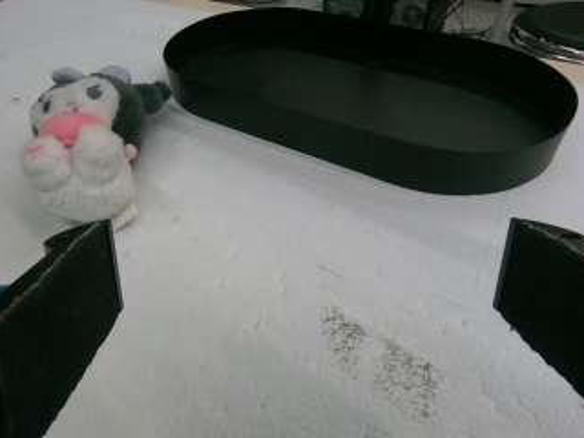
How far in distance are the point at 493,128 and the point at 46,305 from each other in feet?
0.934

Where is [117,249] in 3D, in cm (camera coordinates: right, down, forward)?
(-9.1, 1.6, 19.9)

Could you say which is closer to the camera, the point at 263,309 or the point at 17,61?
the point at 263,309

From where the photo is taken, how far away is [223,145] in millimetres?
265

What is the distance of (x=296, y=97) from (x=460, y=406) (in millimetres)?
234

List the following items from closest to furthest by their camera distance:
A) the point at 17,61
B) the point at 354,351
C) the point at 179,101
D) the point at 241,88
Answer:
the point at 354,351
the point at 179,101
the point at 241,88
the point at 17,61

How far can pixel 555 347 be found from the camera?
0.260 ft

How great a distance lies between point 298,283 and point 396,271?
4.7 centimetres

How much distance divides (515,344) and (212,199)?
0.526ft

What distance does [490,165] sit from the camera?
213mm

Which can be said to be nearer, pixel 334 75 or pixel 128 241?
pixel 128 241

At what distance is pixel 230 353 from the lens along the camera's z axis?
159 millimetres

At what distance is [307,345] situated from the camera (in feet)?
0.532

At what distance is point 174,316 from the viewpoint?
171 millimetres

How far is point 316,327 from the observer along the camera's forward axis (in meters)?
0.168

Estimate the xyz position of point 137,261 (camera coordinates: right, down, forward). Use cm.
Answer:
(-7.7, 2.1, 19.3)

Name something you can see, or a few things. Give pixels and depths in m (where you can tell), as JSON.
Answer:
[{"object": "oval tray", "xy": [389, 137]}, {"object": "plush toy", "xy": [83, 145], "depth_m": 0.182}]

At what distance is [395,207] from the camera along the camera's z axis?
0.222 m
